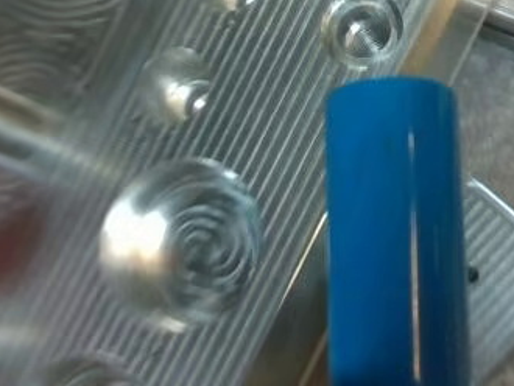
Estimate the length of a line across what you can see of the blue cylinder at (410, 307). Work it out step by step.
Actual size ~ 1.4 cm
Opposite edges: (327, 312), (465, 304)
Size in the image = sqrt((465 - 327)**2 + (312 - 304)**2) = 138 px
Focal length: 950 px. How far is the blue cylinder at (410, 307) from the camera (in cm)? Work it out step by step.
Depth = focal length * actual size / size in the image = 950 * 1.4 / 138 = 9.6 cm
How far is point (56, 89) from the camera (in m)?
0.24
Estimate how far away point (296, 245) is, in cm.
21.8
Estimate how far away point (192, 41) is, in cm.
23.1
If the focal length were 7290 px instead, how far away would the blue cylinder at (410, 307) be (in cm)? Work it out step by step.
Depth = focal length * actual size / size in the image = 7290 * 1.4 / 138 = 74.0 cm
